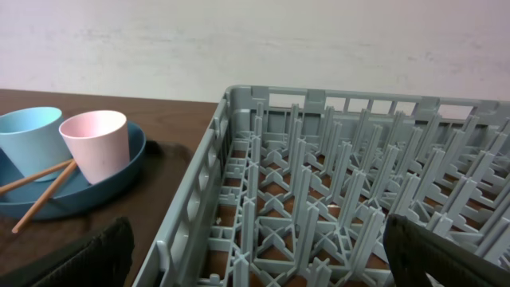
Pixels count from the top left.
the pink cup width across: 2.7 inches.
